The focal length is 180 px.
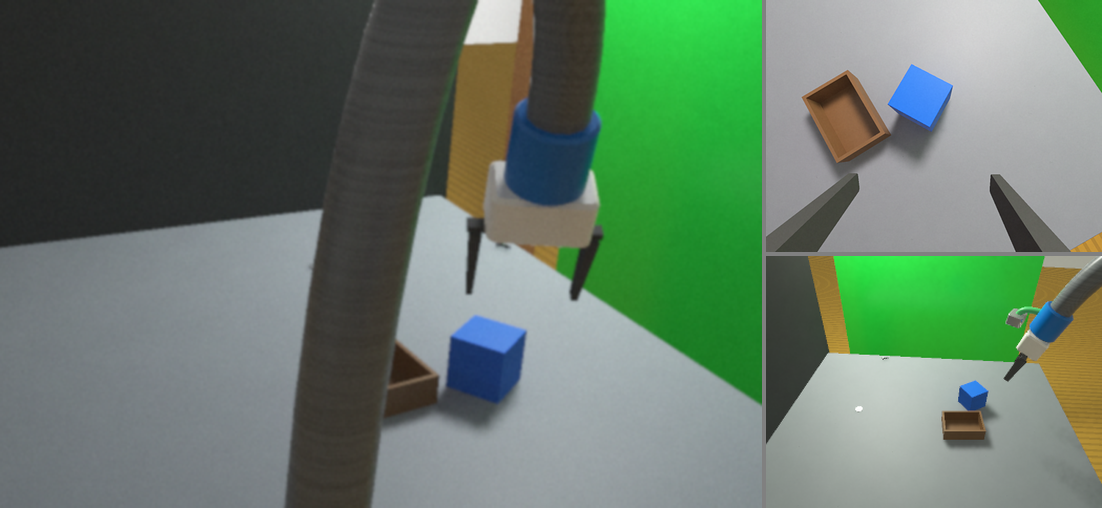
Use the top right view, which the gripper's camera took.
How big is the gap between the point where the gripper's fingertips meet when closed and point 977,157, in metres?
0.16

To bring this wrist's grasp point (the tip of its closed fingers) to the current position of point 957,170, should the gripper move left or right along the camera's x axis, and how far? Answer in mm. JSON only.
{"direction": "right", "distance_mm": 40}

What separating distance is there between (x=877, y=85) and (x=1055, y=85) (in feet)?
0.89

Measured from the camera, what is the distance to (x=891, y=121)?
0.881 ft

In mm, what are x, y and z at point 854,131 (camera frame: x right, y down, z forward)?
(-119, 8, 265)

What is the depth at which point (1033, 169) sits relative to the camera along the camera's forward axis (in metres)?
0.26

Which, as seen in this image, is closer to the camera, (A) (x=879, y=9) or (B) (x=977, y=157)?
(B) (x=977, y=157)

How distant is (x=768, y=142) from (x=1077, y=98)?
46.9 centimetres

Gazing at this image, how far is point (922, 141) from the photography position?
0.865 feet

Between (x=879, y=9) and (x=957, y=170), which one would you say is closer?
(x=957, y=170)

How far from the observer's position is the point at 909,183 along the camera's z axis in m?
0.26

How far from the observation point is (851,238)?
249 mm

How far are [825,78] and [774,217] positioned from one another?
0.22m

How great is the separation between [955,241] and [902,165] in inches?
5.04

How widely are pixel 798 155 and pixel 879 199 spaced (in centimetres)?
13.9

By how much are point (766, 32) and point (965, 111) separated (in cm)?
35.0

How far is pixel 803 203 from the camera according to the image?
25.7 cm

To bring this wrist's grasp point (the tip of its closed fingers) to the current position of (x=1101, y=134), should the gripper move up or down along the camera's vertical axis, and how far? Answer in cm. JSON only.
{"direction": "up", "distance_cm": 2.4}

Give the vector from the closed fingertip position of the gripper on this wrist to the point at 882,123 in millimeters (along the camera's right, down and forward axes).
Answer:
(-66, -39, 134)

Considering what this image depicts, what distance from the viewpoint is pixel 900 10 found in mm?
292

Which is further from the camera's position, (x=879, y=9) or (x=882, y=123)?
(x=879, y=9)

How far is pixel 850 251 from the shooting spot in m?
0.25

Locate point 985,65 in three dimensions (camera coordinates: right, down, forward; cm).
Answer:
(8.0, -9.4, 27.6)

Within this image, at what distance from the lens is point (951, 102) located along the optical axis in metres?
0.27

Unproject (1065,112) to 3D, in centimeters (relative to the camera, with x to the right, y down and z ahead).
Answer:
(19.6, -2.0, 26.4)
